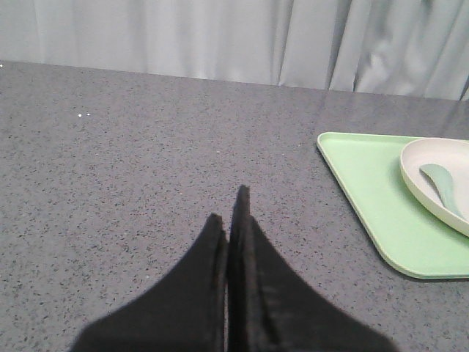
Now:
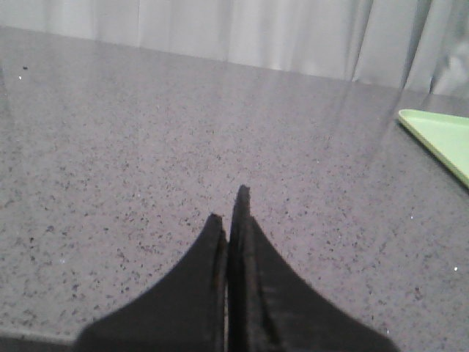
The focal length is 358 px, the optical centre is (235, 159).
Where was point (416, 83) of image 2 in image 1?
[340, 84]
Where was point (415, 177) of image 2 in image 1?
[325, 233]
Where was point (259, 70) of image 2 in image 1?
[182, 82]
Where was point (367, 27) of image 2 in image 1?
[289, 32]
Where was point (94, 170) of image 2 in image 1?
out of view
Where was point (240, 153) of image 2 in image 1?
[150, 234]
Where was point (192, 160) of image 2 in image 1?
[94, 259]
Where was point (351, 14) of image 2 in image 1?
[272, 19]
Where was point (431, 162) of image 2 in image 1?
[343, 205]
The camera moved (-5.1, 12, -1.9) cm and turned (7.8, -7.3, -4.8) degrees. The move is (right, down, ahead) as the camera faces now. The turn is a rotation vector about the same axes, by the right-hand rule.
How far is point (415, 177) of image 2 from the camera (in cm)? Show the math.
In image 1: (325, 233)
Lens distortion: small
With the camera's turn undone = (325, 233) rotated by (-7.8, 7.3, 4.8) degrees = (371, 300)
Parallax in y = 300 - 177 = 123 px
Pixels from centre = 300 - 159 = 141 px
Depth = (focal length · move down - pixels from centre · move ahead) / parallax = (358 · 12 - 141 · (-1.9)) / 123 = (4296 - (-267.9)) / 123 = 4563.9 / 123 = 37.1 cm
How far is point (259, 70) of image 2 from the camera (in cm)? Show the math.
In image 1: (182, 82)
Lens distortion: small
With the camera's turn undone = (182, 82) rotated by (-7.8, 7.3, 4.8) degrees = (233, 130)
Parallax in y = 130 - 70 = 60 px
Pixels from centre = 130 - 159 = -29 px
Depth = (focal length · move down - pixels from centre · move ahead) / parallax = (358 · 12 - (-29) · (-1.9)) / 60 = (4296 - 55.1) / 60 = 4240.9 / 60 = 70.7 cm
